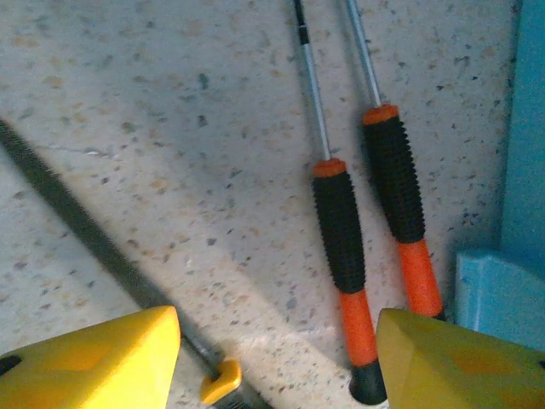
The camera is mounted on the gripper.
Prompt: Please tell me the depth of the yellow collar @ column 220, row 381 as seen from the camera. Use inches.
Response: 4.7 in

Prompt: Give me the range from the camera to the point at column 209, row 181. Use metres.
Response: 0.108 m

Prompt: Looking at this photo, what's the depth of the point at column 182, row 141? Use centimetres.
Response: 10.3 cm

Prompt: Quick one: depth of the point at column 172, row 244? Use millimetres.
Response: 112 mm

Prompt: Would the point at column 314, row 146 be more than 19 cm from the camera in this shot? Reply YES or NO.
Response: NO

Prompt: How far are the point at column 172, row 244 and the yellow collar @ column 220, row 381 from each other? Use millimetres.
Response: 53 mm

